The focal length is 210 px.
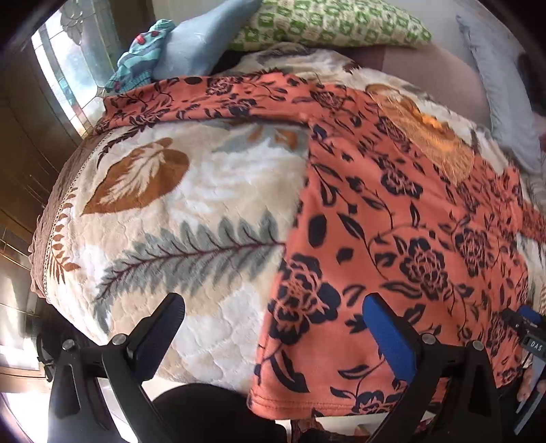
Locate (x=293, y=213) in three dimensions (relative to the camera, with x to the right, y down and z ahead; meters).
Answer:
(0.019, -0.019, 0.192)

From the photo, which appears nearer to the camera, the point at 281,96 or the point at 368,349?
the point at 368,349

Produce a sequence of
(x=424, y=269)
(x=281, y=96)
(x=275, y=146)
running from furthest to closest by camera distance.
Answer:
1. (x=281, y=96)
2. (x=275, y=146)
3. (x=424, y=269)

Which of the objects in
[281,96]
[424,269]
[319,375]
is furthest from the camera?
[281,96]

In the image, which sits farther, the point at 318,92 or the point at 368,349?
the point at 318,92

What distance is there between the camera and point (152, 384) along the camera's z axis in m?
0.143

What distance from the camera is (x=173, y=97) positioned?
30.1 centimetres

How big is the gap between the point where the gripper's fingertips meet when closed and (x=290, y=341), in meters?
0.050

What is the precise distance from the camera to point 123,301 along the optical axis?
0.532ft

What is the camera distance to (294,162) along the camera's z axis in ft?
0.701

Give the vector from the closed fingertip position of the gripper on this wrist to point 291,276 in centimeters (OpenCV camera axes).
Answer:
(1.5, -0.3, 2.4)

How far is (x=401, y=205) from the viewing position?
0.669ft

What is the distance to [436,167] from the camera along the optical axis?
25.4cm

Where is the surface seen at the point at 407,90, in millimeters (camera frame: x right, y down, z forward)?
(370, -395, 378)

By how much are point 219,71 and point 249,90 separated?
0.502ft

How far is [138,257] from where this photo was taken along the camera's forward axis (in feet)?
0.584

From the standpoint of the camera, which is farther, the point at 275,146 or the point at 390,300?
the point at 275,146

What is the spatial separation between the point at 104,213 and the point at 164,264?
0.119 m

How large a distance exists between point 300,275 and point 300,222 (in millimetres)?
46

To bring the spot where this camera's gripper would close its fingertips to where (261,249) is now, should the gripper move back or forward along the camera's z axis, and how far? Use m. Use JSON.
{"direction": "forward", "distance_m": 0.050}

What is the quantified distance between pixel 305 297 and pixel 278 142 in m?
0.184

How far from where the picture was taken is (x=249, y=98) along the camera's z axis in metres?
0.283

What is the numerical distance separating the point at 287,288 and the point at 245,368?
8.0 cm

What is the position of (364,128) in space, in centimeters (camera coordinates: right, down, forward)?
(14.4, -16.4, 27.1)

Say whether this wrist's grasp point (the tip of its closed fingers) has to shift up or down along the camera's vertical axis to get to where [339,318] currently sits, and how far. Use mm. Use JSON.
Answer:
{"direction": "down", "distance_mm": 31}

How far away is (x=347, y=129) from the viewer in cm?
26.1

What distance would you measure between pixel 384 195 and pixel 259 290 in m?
0.167
